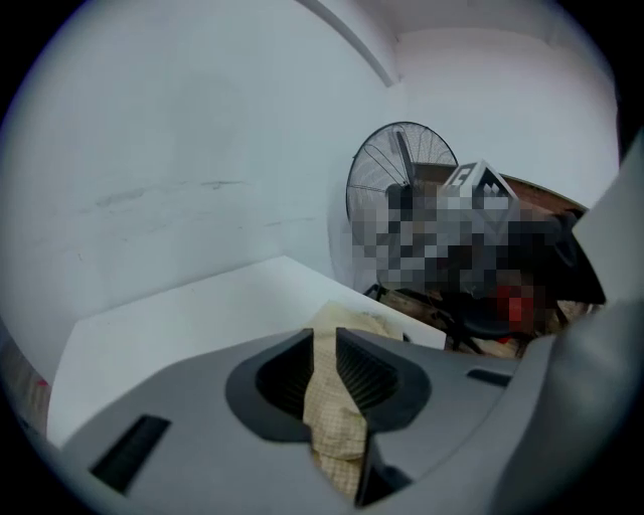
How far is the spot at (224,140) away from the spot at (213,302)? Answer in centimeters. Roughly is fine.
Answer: Just about 46 cm.
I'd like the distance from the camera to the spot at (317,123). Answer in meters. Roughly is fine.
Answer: That's 0.54 m.
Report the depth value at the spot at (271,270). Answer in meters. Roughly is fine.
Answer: Maybe 0.50 m.
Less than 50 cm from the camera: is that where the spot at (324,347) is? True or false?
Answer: true
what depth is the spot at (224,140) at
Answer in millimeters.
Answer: Around 334 mm.
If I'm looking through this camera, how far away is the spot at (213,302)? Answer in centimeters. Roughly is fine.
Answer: The spot at (213,302) sits about 33 cm away.
